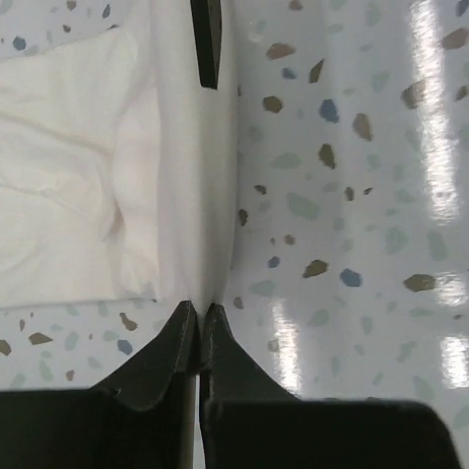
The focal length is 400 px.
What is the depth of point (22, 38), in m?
0.36
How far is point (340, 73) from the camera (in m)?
0.28
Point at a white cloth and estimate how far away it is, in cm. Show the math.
Pixel: (82, 154)
Edge pixels: (73, 43), (73, 302)
Span in the image = 302 - 43 = 259 px
Physical span ≈ 22.4 cm
Distance from the camera = focal length · physical span / span in the image = 400 · 22.4 / 259 = 34.6 cm
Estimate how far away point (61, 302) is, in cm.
35.3
